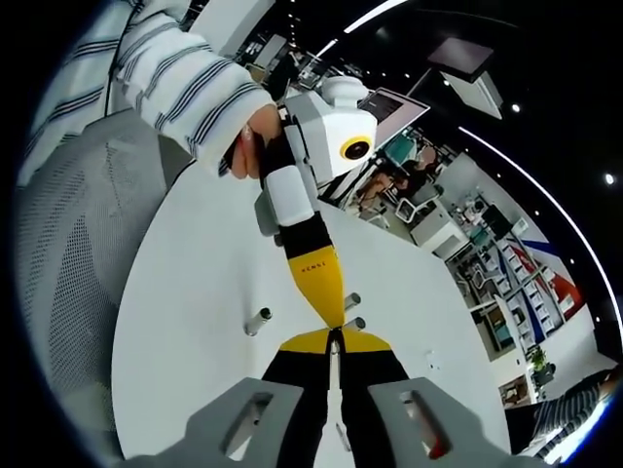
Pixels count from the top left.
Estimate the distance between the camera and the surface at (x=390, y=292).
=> 0.49 meters
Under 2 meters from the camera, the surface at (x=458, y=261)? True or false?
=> false
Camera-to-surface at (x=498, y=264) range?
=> 3.55 meters
